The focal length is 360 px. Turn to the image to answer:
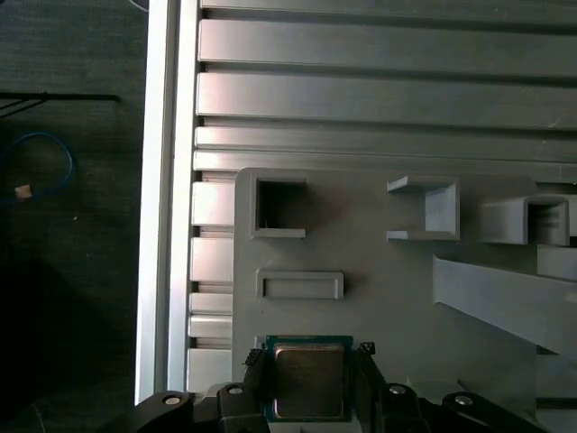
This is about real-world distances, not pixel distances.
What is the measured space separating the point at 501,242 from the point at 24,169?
132.7 cm

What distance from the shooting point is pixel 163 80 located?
0.26 m

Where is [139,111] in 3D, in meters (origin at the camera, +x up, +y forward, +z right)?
(0.348, 1.122, -0.468)

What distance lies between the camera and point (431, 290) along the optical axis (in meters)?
0.25

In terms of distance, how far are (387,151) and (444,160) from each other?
0.04m

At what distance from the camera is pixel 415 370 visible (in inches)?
9.95

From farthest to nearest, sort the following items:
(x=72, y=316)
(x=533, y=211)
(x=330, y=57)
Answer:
(x=72, y=316)
(x=330, y=57)
(x=533, y=211)

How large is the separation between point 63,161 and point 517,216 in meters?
1.25

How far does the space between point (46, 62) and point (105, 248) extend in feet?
2.06

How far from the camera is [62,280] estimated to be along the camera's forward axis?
43.40 inches

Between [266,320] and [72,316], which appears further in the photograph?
[72,316]

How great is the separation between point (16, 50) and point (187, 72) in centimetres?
125.7

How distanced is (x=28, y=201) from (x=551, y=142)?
52.06 inches

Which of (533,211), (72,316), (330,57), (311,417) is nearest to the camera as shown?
(311,417)

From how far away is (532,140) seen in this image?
26.5cm

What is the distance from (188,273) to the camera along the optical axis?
0.26 metres

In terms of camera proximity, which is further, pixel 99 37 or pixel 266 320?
pixel 99 37

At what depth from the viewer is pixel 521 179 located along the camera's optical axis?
25.8 centimetres

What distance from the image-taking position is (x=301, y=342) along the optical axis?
15.3cm

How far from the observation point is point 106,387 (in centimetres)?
109.9

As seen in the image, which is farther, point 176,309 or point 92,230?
point 92,230

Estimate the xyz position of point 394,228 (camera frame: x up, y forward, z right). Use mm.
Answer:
(-5, 254, 76)

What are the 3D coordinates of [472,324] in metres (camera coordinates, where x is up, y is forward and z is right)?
(-0.074, 0.254, 0.133)
